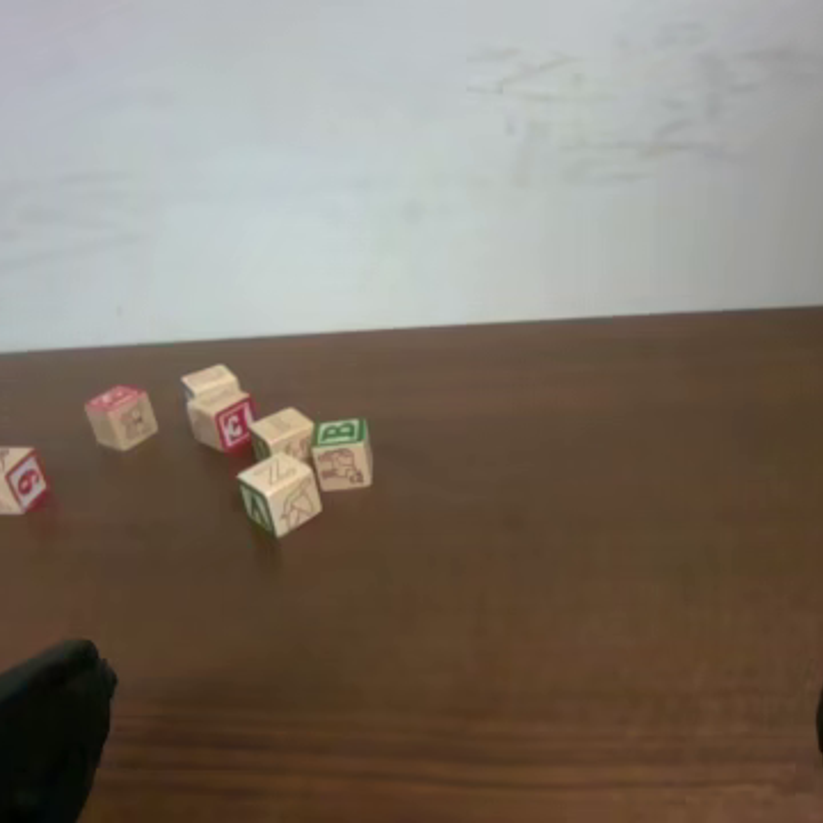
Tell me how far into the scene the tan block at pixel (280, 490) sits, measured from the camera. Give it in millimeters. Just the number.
391

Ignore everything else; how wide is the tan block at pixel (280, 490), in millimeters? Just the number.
41

